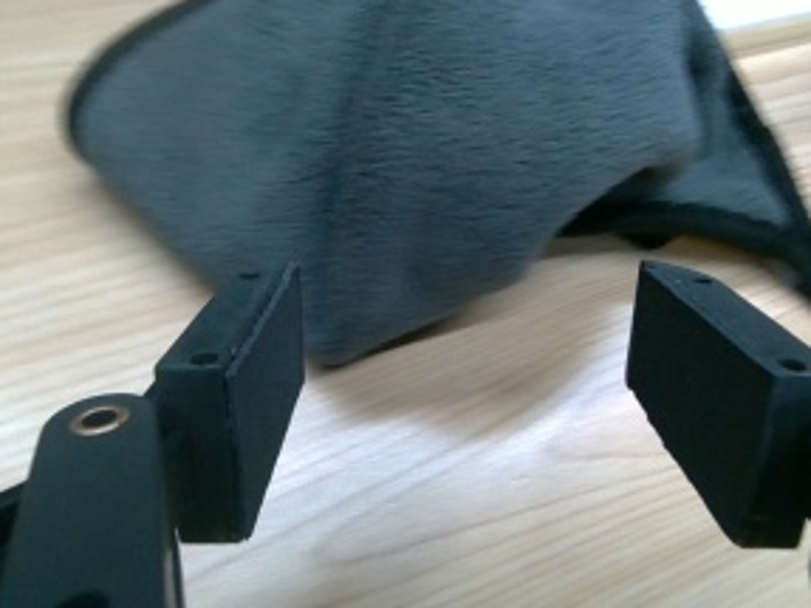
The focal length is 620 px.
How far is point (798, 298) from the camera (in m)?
0.188
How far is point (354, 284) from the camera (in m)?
0.144
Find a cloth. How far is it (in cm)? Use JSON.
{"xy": [433, 128], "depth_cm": 13.7}
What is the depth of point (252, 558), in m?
0.129
